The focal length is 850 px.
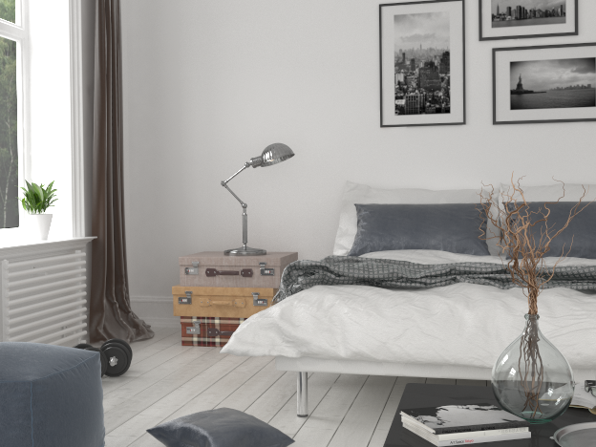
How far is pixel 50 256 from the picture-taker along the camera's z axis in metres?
4.88

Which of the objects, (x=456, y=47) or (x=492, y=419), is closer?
(x=492, y=419)

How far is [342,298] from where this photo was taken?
347 cm

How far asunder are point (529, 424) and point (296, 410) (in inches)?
64.8

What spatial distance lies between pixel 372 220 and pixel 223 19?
1.85 metres

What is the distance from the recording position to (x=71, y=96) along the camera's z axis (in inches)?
205

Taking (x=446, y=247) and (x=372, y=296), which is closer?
(x=372, y=296)

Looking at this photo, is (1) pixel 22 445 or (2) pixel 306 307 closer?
(1) pixel 22 445

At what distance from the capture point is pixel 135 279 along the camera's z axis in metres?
6.03

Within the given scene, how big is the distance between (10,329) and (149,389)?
32.1 inches

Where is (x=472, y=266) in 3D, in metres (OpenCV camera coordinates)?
(0.77, 0.19, 3.85)

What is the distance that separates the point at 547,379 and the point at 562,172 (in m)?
3.43

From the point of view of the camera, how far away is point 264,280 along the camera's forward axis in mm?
5101

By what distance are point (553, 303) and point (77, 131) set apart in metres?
3.17

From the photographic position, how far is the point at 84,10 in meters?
5.31

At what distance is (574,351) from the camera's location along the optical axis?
3153 mm

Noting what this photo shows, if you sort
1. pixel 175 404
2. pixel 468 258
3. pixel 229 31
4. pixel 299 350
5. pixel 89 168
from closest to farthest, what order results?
pixel 299 350, pixel 175 404, pixel 468 258, pixel 89 168, pixel 229 31

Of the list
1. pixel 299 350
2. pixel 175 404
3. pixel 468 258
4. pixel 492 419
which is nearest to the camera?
pixel 492 419

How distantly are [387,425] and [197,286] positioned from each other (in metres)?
2.05

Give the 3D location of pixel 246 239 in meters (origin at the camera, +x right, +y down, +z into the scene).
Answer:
(-0.32, 0.10, 5.35)

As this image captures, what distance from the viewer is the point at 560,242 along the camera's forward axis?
15.6 feet

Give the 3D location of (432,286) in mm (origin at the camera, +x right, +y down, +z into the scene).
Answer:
(581, 272, 3740)

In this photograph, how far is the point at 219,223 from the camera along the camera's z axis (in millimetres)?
5888
